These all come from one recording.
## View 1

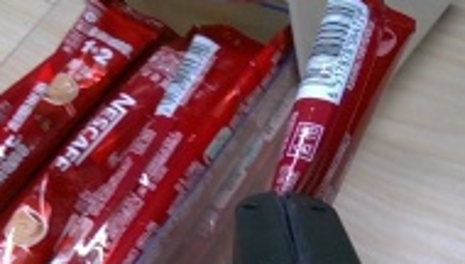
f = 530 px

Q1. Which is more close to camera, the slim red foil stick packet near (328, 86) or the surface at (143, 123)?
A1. The slim red foil stick packet near (328, 86)

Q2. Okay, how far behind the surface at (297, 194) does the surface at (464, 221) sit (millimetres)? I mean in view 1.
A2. 100 mm

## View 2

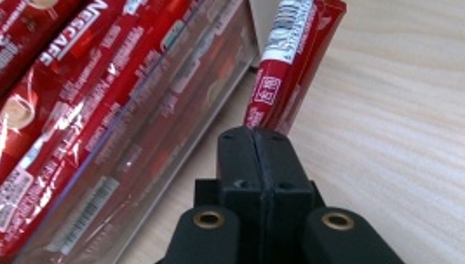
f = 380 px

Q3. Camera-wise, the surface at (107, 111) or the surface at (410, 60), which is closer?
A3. The surface at (107, 111)

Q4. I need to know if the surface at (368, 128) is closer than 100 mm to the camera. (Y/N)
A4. N

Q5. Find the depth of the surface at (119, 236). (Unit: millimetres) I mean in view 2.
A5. 164 mm

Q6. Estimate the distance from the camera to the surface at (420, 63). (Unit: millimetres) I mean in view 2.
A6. 200 mm

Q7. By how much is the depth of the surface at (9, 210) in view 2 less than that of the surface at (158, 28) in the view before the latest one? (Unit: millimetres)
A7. 90 mm

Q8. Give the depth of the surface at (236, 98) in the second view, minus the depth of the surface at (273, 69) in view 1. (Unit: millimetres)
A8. 28 mm

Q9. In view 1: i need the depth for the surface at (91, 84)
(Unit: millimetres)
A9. 212 mm

